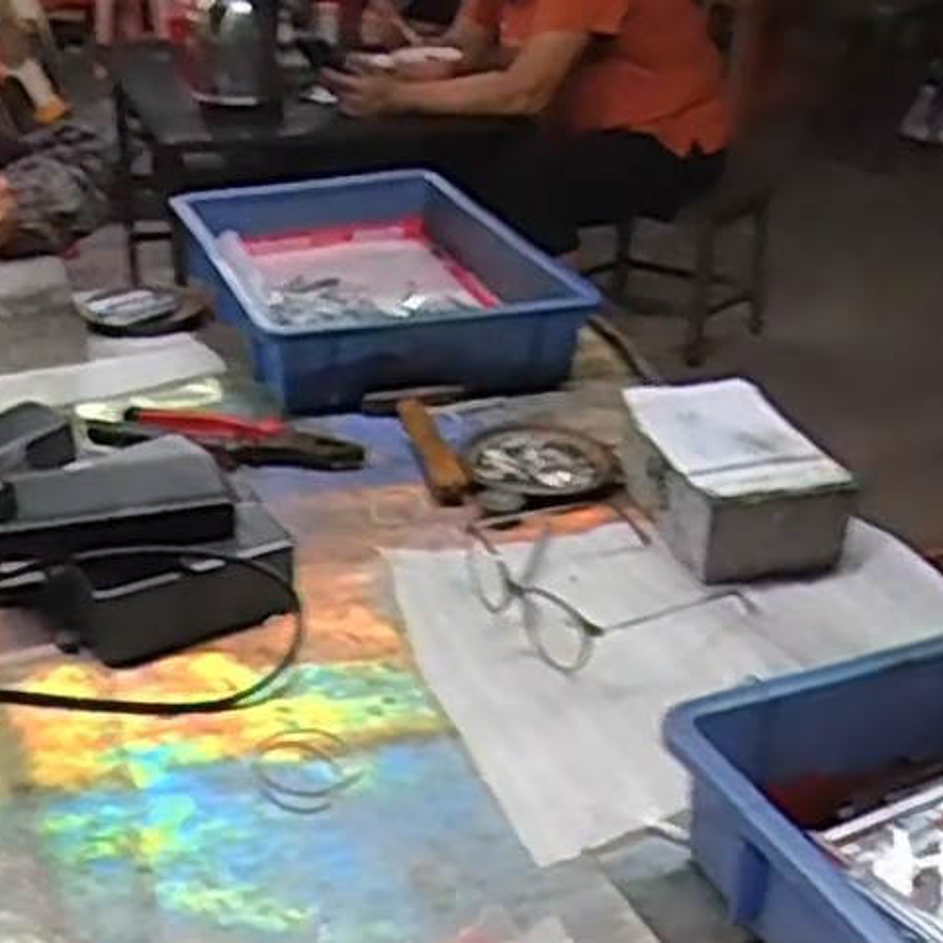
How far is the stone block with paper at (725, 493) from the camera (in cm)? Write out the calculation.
Endpoints: (628, 479), (856, 481)
Actual size ≈ 15.6 cm
Apparent size = √((856 − 628)² + (481 − 479)²) = 228 px
Focal length ≈ 1340 px
Depth = focal length × actual size ÷ apparent size = 1340 × 15.6 ÷ 228 = 91.7 cm
